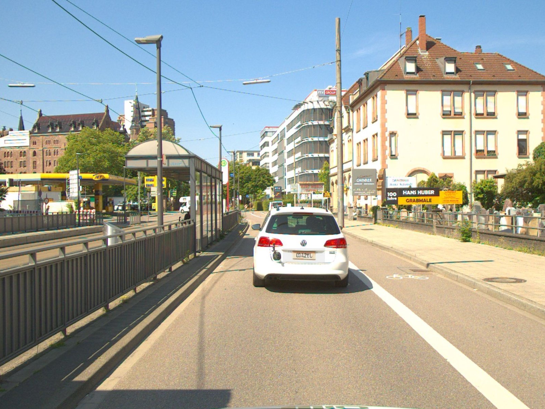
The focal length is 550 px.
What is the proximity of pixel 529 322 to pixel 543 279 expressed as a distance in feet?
11.4

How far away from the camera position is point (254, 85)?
34262mm

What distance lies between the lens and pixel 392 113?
4748 centimetres

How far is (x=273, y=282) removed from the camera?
29.5ft

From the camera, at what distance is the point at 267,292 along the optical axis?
950 centimetres

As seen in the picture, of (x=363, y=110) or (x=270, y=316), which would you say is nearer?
(x=270, y=316)

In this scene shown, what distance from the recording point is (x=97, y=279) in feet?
22.8

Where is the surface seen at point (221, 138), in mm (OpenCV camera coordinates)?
(-2311, -2853, 24901)

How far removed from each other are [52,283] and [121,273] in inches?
92.3

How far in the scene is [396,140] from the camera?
47.5m

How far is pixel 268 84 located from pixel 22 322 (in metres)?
30.5

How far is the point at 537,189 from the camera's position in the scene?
3380 cm

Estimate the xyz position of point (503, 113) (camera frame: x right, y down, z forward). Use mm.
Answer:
(20562, -7705, 48053)

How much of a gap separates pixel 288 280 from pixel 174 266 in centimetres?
412

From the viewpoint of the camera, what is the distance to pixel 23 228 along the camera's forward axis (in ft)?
96.9

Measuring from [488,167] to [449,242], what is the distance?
32.4 metres

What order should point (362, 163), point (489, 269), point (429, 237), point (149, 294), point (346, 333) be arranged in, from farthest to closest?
point (362, 163), point (429, 237), point (489, 269), point (149, 294), point (346, 333)

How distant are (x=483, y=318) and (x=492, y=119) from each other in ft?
147

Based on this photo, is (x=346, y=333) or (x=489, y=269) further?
(x=489, y=269)

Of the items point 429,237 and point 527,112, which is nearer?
point 429,237

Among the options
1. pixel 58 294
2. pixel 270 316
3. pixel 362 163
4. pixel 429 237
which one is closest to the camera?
pixel 58 294

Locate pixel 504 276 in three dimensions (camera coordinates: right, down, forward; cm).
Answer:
(454, 134, 1059)

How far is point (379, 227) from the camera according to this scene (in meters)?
30.6
